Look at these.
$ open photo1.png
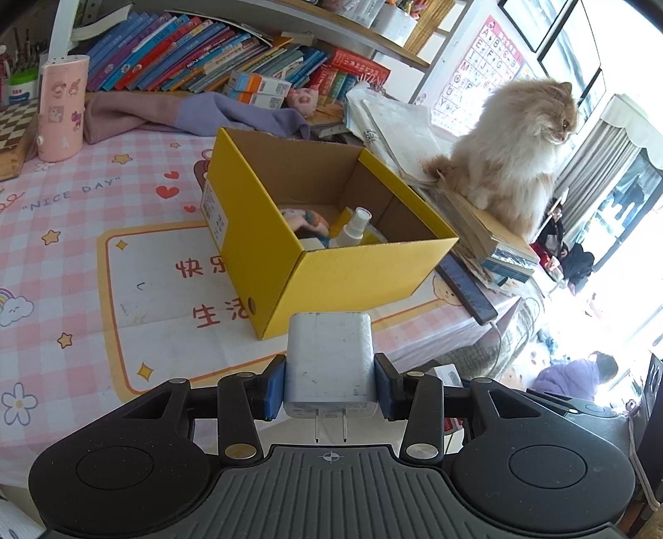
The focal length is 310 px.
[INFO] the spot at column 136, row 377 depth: 20.9 cm
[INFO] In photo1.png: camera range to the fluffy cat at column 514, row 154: 45.6 cm
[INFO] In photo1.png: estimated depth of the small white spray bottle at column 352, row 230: 29.3 cm
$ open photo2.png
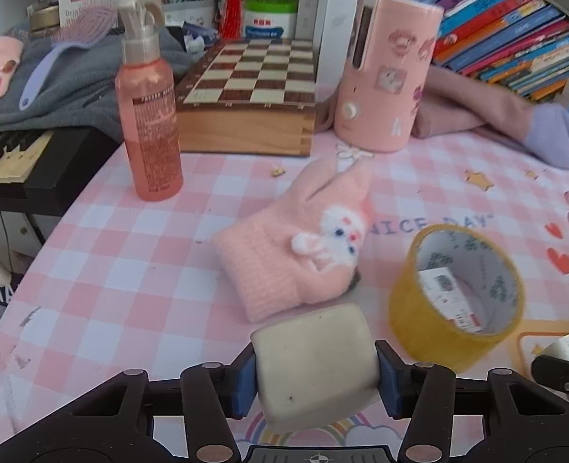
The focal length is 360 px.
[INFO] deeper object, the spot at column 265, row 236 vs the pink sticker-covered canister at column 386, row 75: the pink sticker-covered canister at column 386, row 75
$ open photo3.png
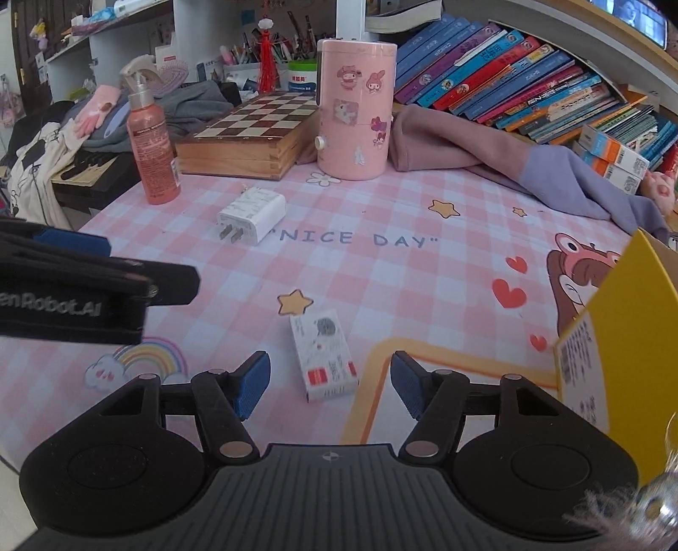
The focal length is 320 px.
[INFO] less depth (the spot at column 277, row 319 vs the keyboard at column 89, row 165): the spot at column 277, row 319
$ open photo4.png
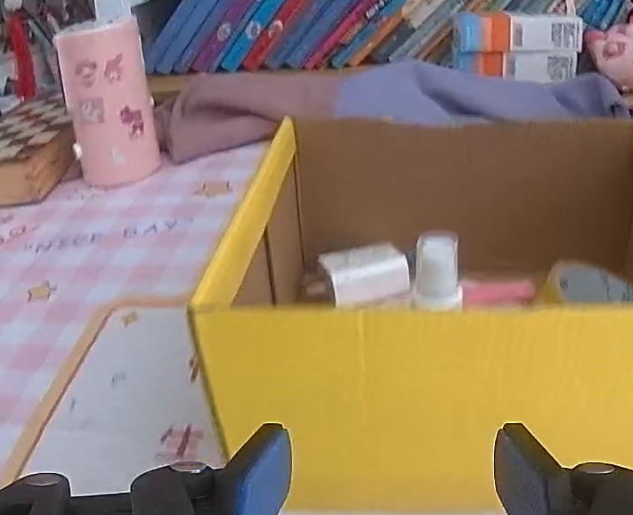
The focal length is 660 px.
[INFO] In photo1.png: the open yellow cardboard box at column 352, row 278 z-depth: 28.6 cm
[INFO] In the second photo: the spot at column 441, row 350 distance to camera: 18.0 cm
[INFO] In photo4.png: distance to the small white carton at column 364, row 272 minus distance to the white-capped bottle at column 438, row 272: 15.4 cm
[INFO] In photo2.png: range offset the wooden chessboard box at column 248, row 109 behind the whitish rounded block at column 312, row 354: 17.9 cm
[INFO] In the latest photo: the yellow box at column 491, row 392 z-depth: 24.5 cm
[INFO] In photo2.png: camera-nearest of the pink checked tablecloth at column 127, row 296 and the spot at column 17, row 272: the pink checked tablecloth at column 127, row 296
